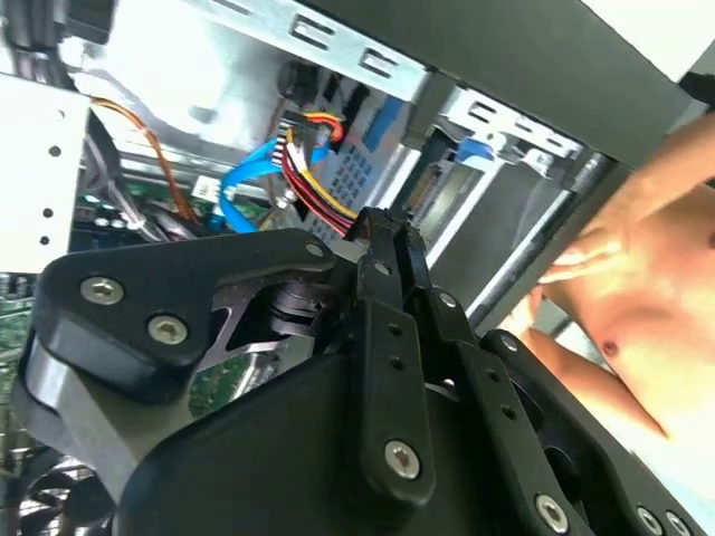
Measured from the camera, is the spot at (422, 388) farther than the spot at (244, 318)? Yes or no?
No.
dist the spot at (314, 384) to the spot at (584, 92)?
Estimated: 15.2 cm.
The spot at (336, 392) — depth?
The depth is 7.8 cm.
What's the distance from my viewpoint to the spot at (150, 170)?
Somewhere near 28.8 cm.
